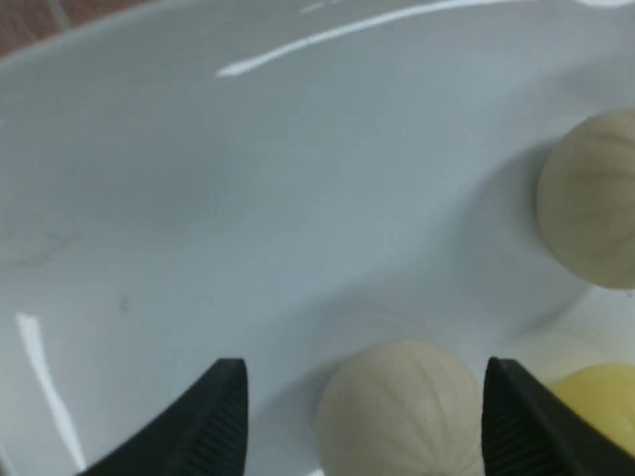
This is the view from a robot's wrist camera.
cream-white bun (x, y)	(x=401, y=410)
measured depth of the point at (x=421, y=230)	182 mm
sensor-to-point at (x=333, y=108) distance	170 mm
